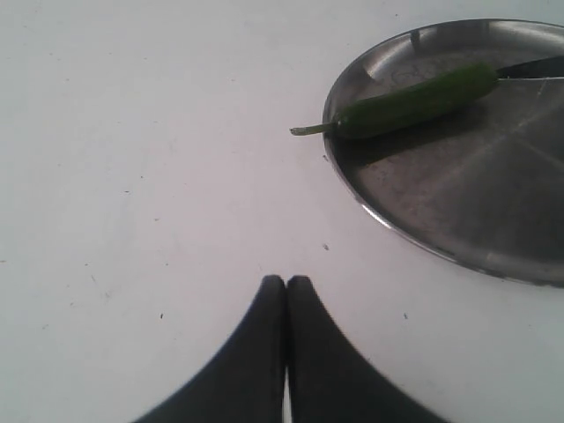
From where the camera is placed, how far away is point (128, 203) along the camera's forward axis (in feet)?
0.94

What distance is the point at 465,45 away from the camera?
34.9 cm

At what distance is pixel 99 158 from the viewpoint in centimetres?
32.1

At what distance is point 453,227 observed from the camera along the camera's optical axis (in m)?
0.25

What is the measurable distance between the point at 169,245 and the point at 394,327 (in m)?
0.13

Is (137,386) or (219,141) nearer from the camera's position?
(137,386)

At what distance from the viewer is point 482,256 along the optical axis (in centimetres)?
23.3

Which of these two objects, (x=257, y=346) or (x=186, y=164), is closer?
(x=257, y=346)

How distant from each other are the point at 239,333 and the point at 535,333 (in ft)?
0.58

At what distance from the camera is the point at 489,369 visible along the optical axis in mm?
194

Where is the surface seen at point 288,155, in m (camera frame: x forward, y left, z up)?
(0.303, -0.006, 0.025)

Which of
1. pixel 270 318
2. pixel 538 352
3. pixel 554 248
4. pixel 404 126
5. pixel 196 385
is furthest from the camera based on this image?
pixel 404 126

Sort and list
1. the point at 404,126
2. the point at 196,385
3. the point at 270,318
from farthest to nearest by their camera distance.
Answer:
1. the point at 404,126
2. the point at 270,318
3. the point at 196,385

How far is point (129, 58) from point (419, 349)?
364 millimetres

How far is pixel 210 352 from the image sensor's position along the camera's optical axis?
0.21m

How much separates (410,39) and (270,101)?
12.4cm

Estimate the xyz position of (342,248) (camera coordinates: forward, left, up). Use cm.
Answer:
(24.5, -3.5, -3.2)

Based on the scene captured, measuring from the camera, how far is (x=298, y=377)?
0.07 m

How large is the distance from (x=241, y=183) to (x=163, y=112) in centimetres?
11.2

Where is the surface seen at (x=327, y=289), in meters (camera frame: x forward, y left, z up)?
(0.228, -0.025, -0.051)

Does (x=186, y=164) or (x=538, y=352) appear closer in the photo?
(x=538, y=352)

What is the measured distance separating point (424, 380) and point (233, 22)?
15.07 inches

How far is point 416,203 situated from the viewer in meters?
0.26
